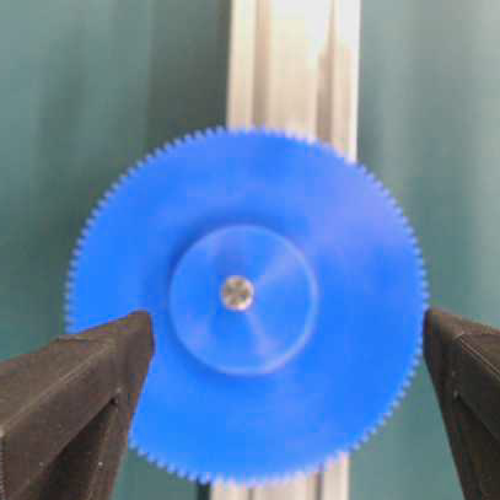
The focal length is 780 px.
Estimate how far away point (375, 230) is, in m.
0.32
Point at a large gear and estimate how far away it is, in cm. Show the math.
Location: (268, 254)
Edges: (165, 146), (338, 455)
Apparent span = √((338 − 165)² + (455 − 146)²) = 354 px
True span ≈ 14.8 cm
Distance = focal length × true span ÷ apparent span = 780 × 14.8 ÷ 354 = 32.6 cm
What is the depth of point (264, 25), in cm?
36.3
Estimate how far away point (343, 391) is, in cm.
31.8
